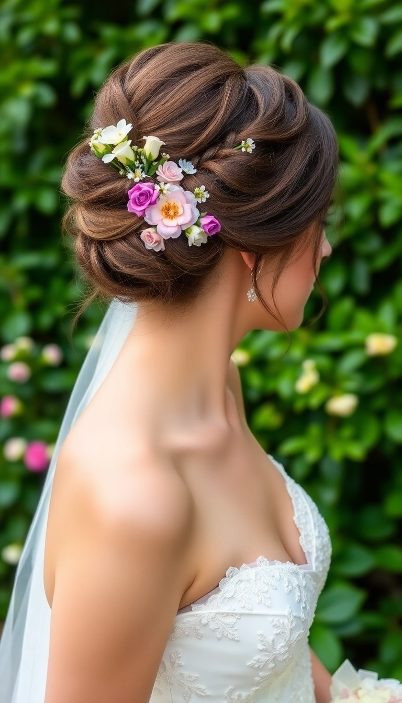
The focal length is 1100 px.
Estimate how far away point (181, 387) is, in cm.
90.2
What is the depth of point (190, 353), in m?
0.908
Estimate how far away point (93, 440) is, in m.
0.851
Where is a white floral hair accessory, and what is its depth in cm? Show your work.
Pixel: (160, 193)
Endpoints: (101, 127), (207, 241)
Span in pixels = sqrt((207 - 101)**2 + (241 - 127)**2) = 156 px
Actual span ~ 12.0 cm
Distance from the camera = focal length * actual span / span in pixels = 1100 * 12.0 / 156 = 84.6 cm
